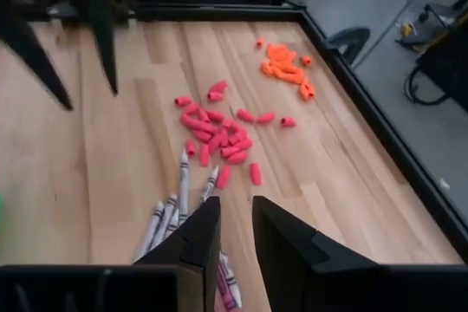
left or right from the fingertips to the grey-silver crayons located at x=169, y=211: left
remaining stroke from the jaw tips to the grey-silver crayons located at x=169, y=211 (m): 0.148
